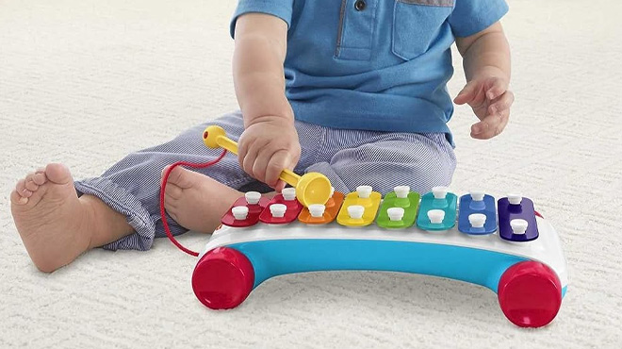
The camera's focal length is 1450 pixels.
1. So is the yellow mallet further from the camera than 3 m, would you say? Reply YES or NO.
NO
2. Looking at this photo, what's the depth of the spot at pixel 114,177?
Looks like 1.79 m.
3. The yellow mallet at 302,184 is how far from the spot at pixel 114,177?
Straight line: 0.29 m.
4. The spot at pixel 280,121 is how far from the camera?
Looks like 1.67 m.
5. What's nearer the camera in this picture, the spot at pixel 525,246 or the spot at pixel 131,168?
Closer: the spot at pixel 525,246
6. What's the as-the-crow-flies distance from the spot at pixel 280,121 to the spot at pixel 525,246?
Close to 0.33 m.
